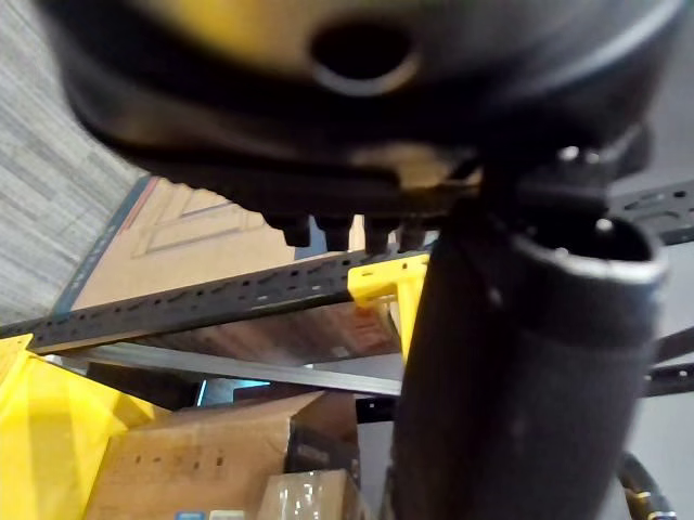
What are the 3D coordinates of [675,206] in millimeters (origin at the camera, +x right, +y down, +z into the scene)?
(248, -57, 252)

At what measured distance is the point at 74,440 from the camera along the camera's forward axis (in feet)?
1.631

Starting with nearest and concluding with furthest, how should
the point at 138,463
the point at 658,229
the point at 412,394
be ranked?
the point at 412,394, the point at 658,229, the point at 138,463

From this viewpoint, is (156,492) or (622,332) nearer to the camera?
(622,332)

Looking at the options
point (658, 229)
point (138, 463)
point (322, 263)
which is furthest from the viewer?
point (138, 463)

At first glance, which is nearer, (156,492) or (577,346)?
(577,346)

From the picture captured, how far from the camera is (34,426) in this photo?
17.81 inches

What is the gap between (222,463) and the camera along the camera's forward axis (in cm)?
44.2

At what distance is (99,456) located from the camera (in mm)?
524

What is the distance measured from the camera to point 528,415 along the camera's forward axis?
4.3 centimetres

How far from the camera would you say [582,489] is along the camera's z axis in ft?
0.144

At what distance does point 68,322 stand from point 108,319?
81 mm

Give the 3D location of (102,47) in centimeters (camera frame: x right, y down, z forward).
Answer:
(-3.1, -2.7, 3.7)

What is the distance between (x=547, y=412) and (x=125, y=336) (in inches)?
19.14

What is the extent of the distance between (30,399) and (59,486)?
13.7 centimetres

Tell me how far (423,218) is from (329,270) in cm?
26.2

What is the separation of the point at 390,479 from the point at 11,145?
115.0 cm

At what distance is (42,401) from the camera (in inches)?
18.36

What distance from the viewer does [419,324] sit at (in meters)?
0.062

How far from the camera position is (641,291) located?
1.43 inches

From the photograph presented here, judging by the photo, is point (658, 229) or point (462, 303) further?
point (658, 229)

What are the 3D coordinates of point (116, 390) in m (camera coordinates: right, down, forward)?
(-0.422, 0.193, 0.558)

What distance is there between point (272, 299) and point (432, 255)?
0.298m
